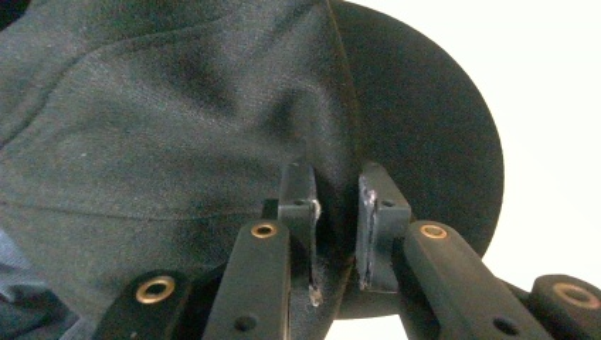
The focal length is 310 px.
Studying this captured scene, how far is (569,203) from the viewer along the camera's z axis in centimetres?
25.8

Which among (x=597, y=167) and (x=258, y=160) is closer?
(x=258, y=160)

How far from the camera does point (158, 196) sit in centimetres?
13.6

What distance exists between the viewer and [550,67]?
0.845 ft

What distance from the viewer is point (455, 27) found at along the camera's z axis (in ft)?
0.93

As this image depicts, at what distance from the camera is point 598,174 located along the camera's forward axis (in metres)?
0.25

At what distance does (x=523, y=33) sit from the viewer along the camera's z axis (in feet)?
0.86

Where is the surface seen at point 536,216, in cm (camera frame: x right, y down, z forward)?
(20.6, 4.1, 26.7)

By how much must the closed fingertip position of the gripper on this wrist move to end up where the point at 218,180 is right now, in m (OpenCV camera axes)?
(-0.045, -0.002, 0.025)

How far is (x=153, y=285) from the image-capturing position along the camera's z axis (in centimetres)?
6.1

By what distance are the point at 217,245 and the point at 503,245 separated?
0.865ft

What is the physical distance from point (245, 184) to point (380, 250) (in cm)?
7.2

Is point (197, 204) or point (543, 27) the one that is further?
point (543, 27)

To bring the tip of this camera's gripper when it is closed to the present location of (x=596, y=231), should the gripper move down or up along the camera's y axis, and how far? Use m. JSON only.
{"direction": "down", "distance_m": 0.045}

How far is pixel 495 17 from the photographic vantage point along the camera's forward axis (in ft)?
0.89

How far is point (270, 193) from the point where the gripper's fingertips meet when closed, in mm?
31

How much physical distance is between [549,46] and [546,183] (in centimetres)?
11.6

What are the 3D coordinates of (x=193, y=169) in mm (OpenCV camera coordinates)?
(-48, 0, 139)

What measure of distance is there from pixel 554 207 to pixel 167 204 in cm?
30.4

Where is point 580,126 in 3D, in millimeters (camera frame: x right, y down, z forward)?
(231, -35, 252)

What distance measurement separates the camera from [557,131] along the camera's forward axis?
0.26 m

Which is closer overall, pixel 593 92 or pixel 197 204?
pixel 197 204

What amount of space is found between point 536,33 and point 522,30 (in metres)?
0.01

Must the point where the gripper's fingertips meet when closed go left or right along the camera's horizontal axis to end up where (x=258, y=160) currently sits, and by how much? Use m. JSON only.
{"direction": "left", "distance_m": 0.027}

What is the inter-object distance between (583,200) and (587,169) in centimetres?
2.6
